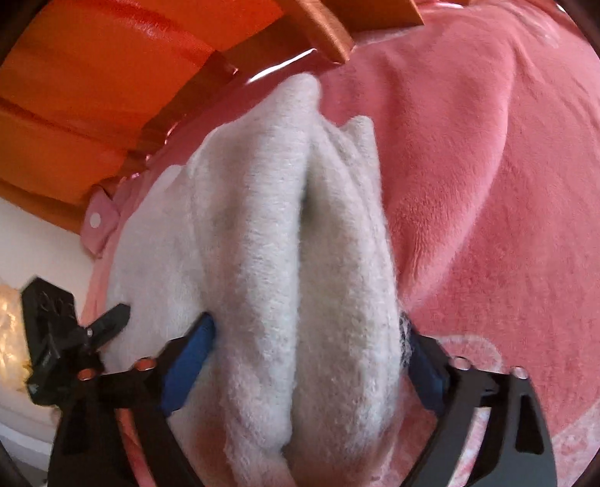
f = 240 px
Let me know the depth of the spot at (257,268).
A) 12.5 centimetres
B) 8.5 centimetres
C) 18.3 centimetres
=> B
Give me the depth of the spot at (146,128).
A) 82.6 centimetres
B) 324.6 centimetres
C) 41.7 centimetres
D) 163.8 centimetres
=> C
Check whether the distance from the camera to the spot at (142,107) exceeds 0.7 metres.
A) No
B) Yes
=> A
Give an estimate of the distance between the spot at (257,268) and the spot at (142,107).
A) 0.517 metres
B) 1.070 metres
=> A
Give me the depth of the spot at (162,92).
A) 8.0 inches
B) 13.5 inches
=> B
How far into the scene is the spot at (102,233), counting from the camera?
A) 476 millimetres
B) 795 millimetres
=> A
